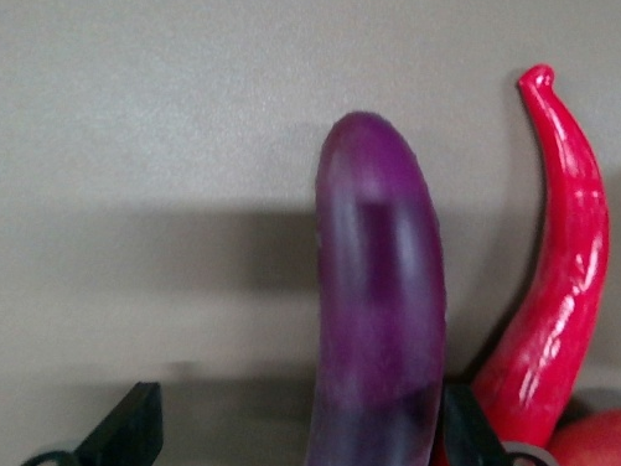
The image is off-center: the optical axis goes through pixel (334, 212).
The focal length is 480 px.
Q1. Along the camera's axes (x right, y up, z backward), how many millimeters is the eggplant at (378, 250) from the gripper's fingertips in x, in y, and in z? Make each value positive if it lies on that axis's positive side of the fingertips.
A1. (23, 51, 26)

